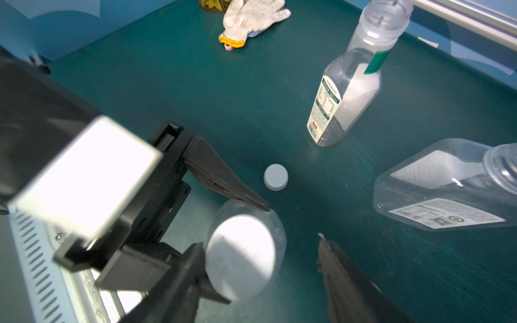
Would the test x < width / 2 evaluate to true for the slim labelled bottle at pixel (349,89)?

no

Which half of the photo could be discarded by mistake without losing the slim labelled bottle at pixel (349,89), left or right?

left

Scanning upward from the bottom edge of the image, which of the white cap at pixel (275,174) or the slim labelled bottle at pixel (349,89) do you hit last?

the slim labelled bottle

